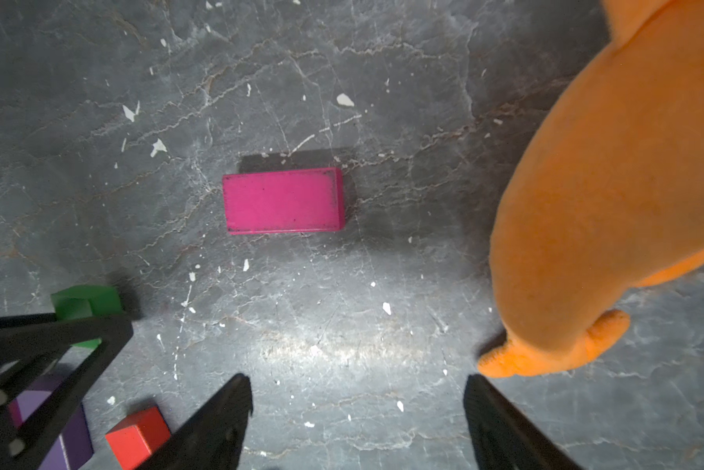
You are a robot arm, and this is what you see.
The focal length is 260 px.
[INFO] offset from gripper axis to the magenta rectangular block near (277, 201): 1.7 inches to the left; 1.7 inches up
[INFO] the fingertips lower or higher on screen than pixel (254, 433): Higher
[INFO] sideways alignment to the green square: 6.1 inches to the left
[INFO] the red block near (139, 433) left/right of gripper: Left
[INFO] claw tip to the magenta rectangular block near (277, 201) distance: 3.4 inches
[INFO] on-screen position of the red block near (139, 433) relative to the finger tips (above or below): Below
